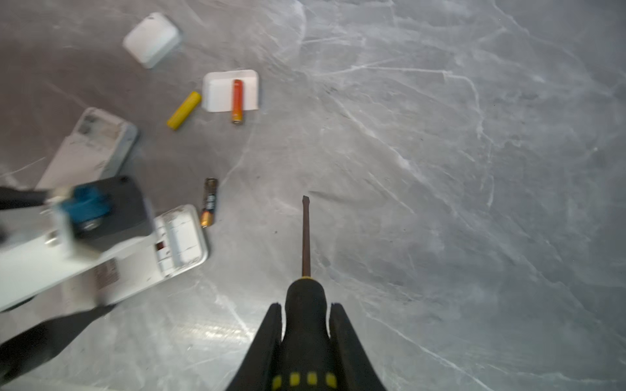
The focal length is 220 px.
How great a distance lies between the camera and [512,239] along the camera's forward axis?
19.0 cm

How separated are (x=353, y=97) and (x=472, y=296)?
7.83 inches

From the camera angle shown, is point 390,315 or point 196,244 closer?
point 390,315

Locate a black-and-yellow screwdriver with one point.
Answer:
(305,294)

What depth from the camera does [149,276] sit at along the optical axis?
19.2cm

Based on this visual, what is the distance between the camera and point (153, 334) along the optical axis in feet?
0.646

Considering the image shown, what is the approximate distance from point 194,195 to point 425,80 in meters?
0.254

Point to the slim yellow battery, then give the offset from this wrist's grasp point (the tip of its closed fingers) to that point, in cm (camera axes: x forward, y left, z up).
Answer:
[184, 110], offset (13.0, 12.2, 12.6)

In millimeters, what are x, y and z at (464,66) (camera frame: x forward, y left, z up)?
(220, -159, 115)

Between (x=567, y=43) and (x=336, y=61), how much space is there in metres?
0.228

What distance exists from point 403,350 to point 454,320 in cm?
4.9

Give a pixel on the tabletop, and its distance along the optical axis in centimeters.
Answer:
(440, 135), 21.0 centimeters

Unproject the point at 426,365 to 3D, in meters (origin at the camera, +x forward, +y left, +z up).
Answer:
(0.178, -0.098, -0.134)

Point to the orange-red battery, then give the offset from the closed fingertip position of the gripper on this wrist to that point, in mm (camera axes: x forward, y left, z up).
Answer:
(237,101), offset (126, 67, 133)

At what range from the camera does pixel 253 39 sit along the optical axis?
0.243 metres

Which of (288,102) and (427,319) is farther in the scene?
(288,102)

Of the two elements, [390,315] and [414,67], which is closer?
[390,315]

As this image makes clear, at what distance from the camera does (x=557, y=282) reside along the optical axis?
0.598 ft

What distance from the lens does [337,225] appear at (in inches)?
7.97

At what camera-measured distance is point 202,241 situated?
209 mm

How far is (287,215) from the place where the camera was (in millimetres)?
207
